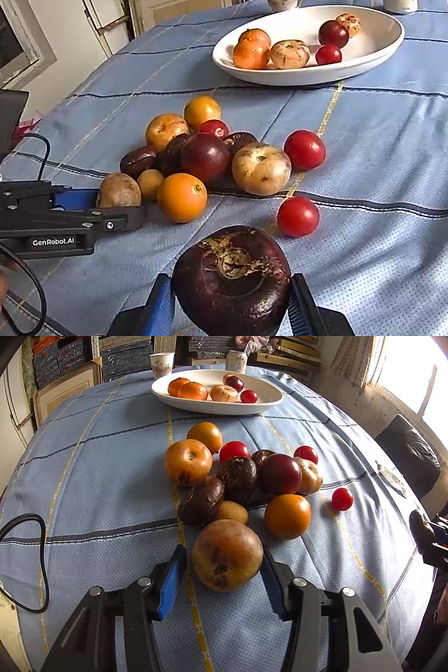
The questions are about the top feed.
> open gripper how much for the dark purple fruit @ (232, 289)?
4.3 cm
> For this image, determine the depth of the dark purple fruit @ (232, 289).
11.1 cm
